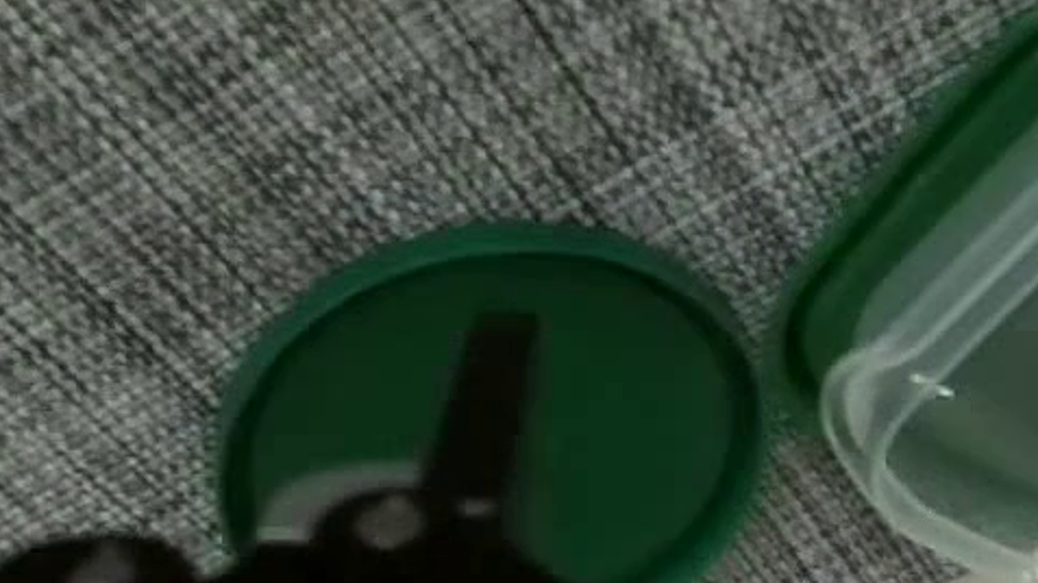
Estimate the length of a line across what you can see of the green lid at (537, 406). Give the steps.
Physical size: about 8.4 cm
Edge pixels: (243, 364), (762, 438)
Size in pixels = sqrt((762 - 243)^2 + (438 - 364)^2) = 524 px
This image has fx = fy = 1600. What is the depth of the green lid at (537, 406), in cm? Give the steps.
Depth = focal length * physical size / size in pixels = 1600 * 8.4 / 524 = 25.6 cm
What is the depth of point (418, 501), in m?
0.119
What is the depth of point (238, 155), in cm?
21.8
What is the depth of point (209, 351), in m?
0.235
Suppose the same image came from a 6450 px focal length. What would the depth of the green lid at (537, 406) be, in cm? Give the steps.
Depth = focal length * physical size / size in pixels = 6450 * 8.4 / 524 = 103.4 cm
